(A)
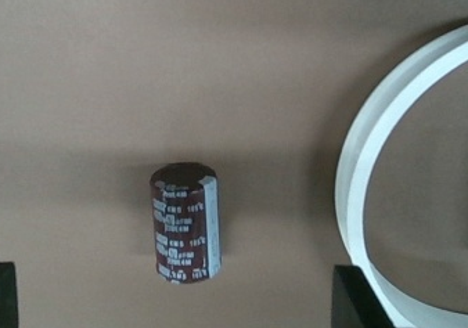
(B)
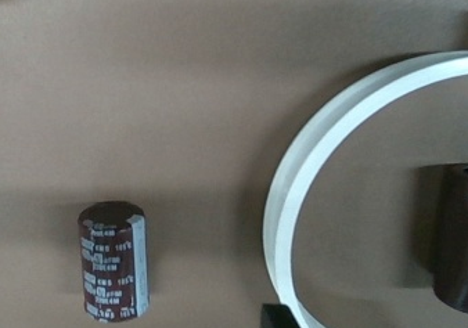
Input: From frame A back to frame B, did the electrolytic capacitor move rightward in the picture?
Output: No
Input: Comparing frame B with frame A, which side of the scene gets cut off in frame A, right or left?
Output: Right
